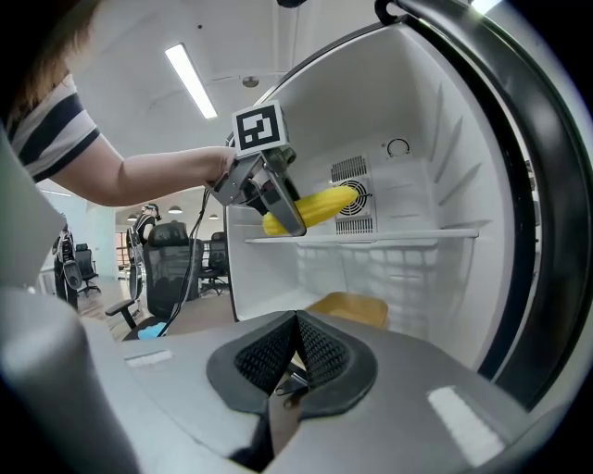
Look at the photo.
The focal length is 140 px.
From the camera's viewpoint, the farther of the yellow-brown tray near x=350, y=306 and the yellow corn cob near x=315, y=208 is the yellow-brown tray.
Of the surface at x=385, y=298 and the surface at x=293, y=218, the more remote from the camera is the surface at x=385, y=298.
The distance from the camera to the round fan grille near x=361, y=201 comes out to 28.6 cm.
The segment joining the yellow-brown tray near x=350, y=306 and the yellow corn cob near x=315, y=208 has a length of 20.4 cm.
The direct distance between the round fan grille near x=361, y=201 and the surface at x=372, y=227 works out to 6.1 cm.
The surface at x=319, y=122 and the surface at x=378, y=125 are 12.7 cm apart.
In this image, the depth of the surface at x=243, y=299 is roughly 29.8 cm.
